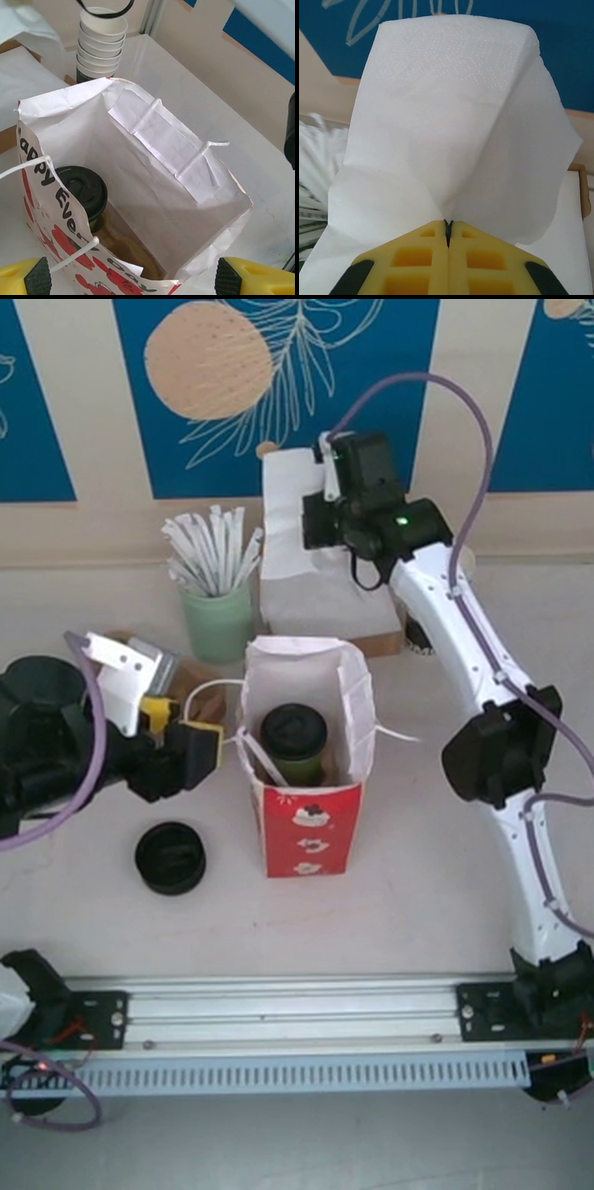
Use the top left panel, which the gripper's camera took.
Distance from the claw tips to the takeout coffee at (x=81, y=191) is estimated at 270 mm.
